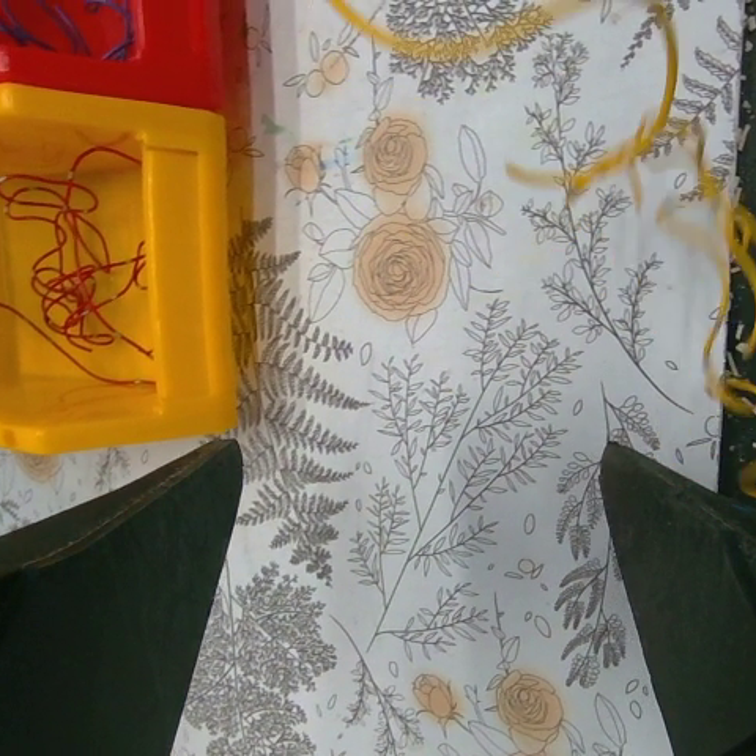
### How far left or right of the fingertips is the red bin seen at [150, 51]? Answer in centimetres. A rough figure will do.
left: 10 cm

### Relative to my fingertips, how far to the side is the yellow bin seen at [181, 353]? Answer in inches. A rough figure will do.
left: 4 in

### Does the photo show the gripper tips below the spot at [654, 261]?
yes

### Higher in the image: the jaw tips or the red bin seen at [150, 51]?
the red bin seen at [150, 51]

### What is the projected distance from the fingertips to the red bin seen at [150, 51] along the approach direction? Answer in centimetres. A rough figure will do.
14 cm

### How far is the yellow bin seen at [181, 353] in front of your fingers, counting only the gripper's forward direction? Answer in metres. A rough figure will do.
0.07 m

